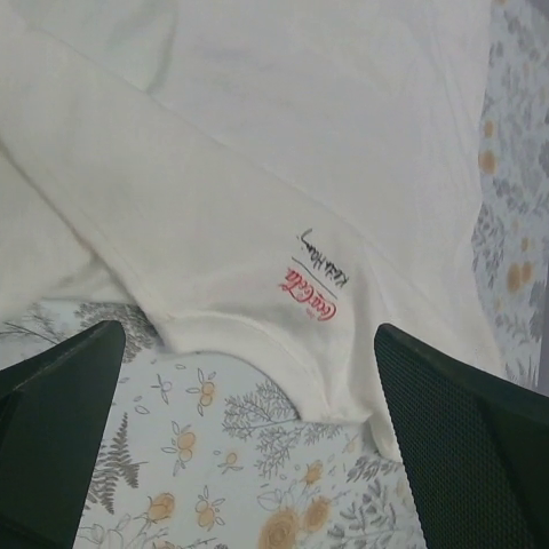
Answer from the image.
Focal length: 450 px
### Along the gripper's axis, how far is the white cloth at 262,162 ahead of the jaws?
About 189 millimetres.

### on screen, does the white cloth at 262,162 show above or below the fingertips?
Above.

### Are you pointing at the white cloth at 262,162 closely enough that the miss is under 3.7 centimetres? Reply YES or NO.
NO

